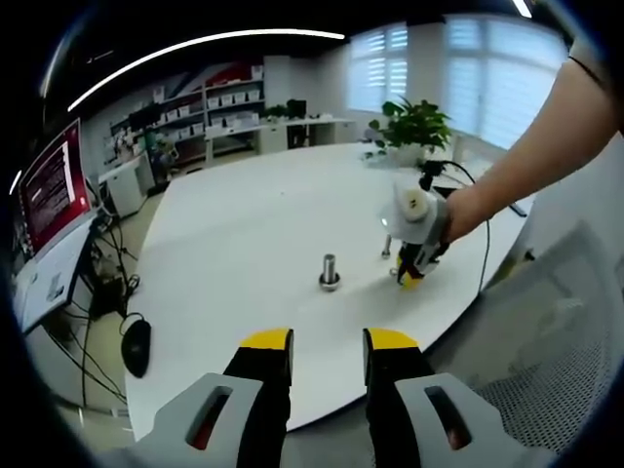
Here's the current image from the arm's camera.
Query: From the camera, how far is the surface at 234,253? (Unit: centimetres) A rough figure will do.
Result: Seen from the camera, the surface at 234,253 lies at a depth of 42 centimetres.
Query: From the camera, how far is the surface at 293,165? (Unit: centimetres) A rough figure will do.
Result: Seen from the camera, the surface at 293,165 lies at a depth of 90 centimetres.
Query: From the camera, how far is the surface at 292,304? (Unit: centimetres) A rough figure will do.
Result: Seen from the camera, the surface at 292,304 lies at a depth of 32 centimetres.
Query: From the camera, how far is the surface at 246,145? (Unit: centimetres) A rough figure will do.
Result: Seen from the camera, the surface at 246,145 lies at a depth of 412 centimetres.
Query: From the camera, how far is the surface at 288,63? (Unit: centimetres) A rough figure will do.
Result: Seen from the camera, the surface at 288,63 lies at a depth of 360 centimetres.
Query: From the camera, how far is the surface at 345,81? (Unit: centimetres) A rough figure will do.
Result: Seen from the camera, the surface at 345,81 lies at a depth of 325 centimetres.
